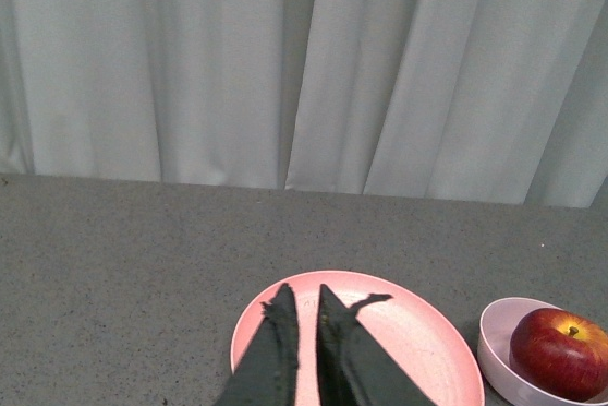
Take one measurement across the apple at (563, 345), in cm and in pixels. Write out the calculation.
True span ≈ 7.8 cm
Endpoints: (548, 392), (575, 314)
Span in the image = √((575 − 548)² + (392 − 314)²) = 83 px
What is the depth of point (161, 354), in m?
0.428
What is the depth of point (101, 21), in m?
0.572
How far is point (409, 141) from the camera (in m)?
0.651
